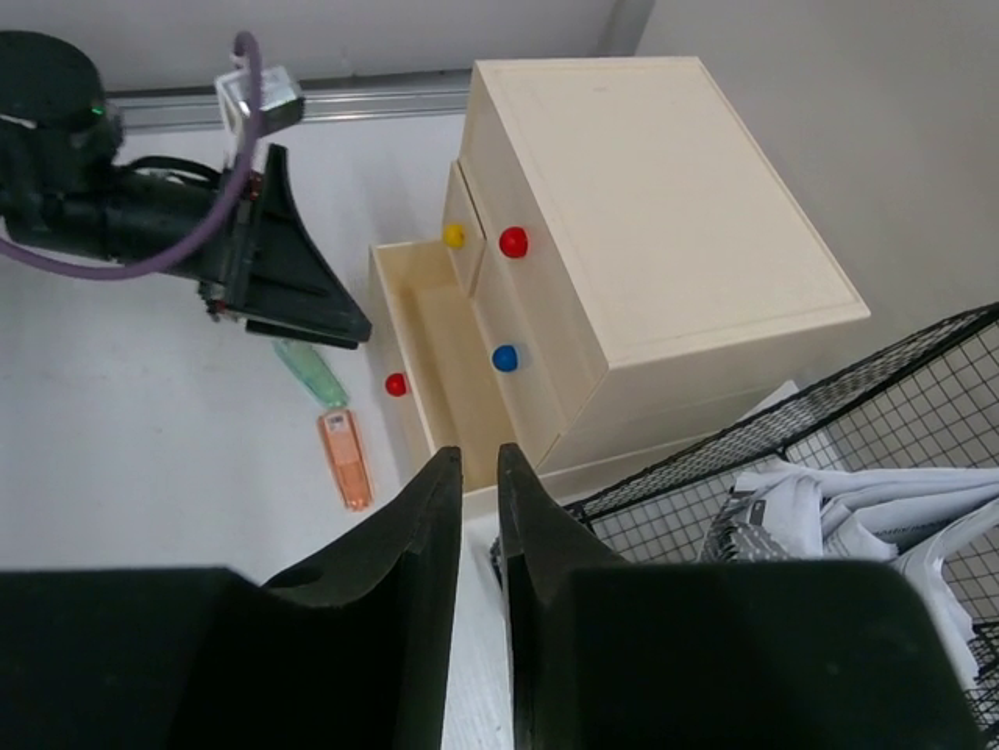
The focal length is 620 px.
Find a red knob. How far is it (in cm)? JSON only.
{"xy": [515, 242], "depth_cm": 36.7}
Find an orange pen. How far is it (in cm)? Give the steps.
Location: (337, 425)
Endpoints: (333, 410), (360, 509)
Size in the image = √((360 - 333)² + (509 - 410)²) = 103 px
Real size ≈ 8.5 cm
Distance from the camera = focal length · real size / size in the image = 620 · 8.5 / 103 = 51.2 cm
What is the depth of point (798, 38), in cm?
57.7
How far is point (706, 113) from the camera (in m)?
0.407
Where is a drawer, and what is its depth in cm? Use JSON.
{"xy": [525, 386], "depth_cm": 41.1}
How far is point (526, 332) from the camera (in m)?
0.391
